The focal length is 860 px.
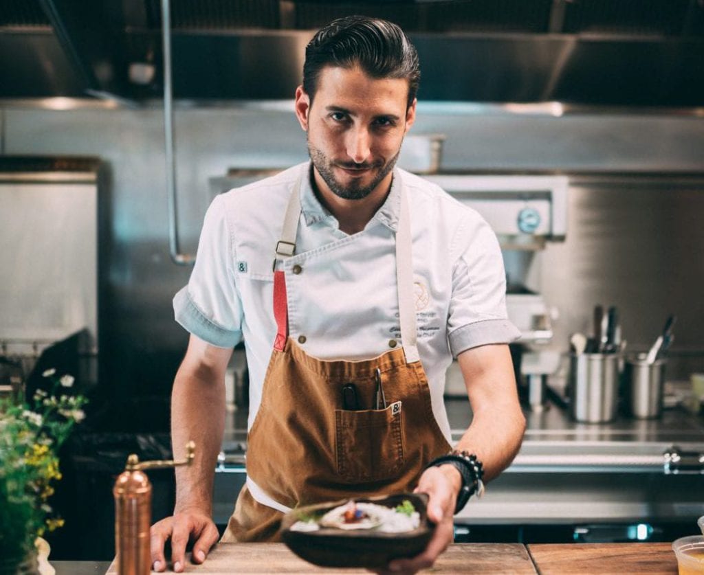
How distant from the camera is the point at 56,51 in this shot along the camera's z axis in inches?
134

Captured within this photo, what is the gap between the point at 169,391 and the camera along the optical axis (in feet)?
12.0

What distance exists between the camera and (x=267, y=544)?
1.67 metres

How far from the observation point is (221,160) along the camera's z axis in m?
3.64

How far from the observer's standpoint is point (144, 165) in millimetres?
3627

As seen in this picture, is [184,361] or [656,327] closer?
[184,361]

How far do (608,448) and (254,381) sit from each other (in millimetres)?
1360

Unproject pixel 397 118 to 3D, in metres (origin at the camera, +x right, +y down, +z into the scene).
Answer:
(0.09, -0.35, 1.75)

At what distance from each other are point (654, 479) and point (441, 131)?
1.65m

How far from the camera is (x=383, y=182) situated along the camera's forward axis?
77.4 inches

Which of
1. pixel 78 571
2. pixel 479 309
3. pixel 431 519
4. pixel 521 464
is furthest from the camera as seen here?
pixel 521 464

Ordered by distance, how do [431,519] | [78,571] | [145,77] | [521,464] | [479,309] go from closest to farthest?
[431,519] → [78,571] → [479,309] → [521,464] → [145,77]

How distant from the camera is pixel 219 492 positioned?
2842 millimetres

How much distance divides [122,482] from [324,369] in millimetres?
645

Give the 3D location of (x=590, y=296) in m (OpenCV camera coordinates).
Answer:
(1.02, 0.04, 3.66)

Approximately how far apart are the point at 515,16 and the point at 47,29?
1.83 m

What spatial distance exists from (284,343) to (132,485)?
671 millimetres

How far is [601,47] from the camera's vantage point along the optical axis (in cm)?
340

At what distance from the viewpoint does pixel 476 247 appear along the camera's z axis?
2008mm

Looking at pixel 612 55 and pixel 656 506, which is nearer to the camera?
pixel 656 506

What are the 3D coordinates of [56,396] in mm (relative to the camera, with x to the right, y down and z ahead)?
(-1098, 404, 3191)

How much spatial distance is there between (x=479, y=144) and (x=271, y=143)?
2.91ft
